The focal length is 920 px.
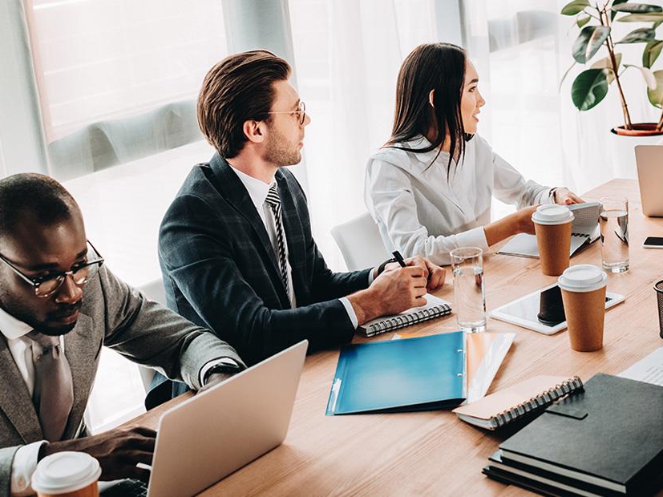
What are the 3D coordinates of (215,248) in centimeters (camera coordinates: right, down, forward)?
(-25, 0, 200)

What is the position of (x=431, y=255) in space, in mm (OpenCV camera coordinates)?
(271, 18, 2477)

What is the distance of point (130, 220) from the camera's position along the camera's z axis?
9.29 feet

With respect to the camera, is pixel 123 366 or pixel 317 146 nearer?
pixel 123 366

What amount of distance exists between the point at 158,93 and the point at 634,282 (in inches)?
60.9

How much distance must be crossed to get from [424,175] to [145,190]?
2.80ft

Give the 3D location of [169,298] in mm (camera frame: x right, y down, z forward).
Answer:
(-366, 114, 2116)

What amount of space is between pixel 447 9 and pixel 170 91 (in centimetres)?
158

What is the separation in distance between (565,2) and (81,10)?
2862 mm

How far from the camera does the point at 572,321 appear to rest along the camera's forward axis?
1.73 metres

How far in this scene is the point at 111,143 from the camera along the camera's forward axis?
273 cm

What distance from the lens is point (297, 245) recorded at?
231 centimetres

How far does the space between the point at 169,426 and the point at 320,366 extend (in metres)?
0.58

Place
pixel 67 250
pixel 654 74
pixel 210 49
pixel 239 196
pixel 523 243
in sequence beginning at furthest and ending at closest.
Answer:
pixel 654 74 → pixel 210 49 → pixel 523 243 → pixel 239 196 → pixel 67 250

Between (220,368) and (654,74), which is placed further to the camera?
(654,74)

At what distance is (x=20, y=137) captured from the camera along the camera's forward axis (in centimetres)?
250

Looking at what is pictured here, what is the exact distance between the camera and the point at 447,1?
156 inches

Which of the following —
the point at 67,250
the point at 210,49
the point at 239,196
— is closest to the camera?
the point at 67,250

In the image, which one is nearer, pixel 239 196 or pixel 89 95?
pixel 239 196

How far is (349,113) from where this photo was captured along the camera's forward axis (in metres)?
3.41

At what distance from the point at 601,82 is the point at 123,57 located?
233 cm

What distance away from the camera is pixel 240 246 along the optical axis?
81.1 inches

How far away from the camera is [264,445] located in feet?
4.88
